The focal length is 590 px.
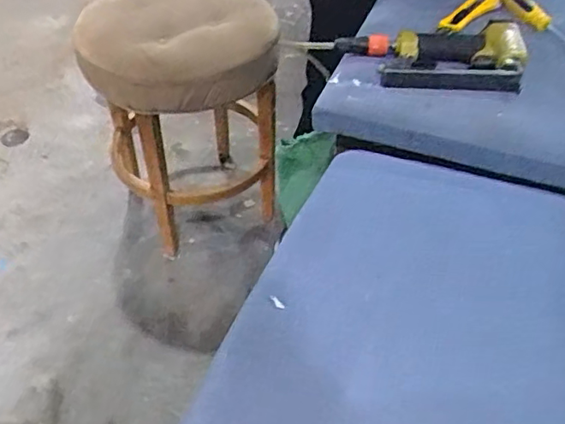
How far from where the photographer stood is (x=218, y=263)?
5.265ft

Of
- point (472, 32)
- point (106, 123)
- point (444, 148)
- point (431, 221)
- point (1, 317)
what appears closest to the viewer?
point (431, 221)

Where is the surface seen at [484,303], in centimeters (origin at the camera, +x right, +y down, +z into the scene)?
(19.9, 9.1, 58.5)

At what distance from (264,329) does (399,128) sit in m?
0.33

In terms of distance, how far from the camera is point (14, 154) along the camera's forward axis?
198.8cm

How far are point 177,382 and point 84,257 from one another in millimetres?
515

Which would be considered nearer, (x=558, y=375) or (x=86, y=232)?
(x=558, y=375)

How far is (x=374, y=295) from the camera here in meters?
0.60

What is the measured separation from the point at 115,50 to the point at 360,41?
64.6 cm

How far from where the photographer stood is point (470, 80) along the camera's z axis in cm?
75.4

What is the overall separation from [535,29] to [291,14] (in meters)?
1.77

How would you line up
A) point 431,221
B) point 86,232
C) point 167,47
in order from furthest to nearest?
1. point 86,232
2. point 167,47
3. point 431,221

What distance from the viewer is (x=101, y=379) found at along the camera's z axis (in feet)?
4.52

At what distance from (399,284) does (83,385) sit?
3.331ft

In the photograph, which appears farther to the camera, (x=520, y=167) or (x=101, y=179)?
(x=101, y=179)

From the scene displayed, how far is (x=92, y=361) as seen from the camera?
141.1 centimetres

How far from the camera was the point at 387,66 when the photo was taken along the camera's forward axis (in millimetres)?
780

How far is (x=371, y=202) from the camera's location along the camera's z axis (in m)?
0.68

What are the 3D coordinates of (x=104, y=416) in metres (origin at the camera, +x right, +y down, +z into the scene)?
(-0.396, 0.457, 1.317)

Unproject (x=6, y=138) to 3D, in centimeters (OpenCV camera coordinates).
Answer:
(-94.9, -25.2, 203.3)

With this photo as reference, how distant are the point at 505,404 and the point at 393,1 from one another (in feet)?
2.23

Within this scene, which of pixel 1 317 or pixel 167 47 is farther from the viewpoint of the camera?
pixel 1 317

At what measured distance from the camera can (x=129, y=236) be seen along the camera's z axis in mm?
1691
